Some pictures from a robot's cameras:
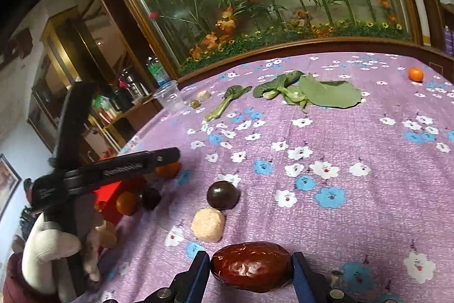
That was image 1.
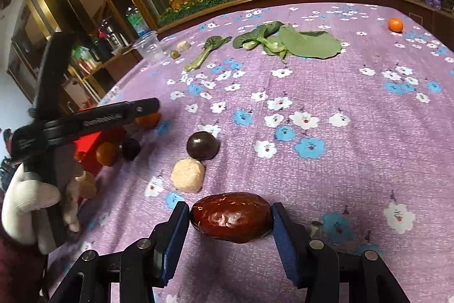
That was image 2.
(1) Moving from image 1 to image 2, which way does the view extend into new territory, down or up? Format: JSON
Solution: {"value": "down"}
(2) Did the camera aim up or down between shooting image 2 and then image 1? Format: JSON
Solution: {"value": "up"}
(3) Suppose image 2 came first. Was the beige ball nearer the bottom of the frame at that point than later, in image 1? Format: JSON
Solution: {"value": "no"}
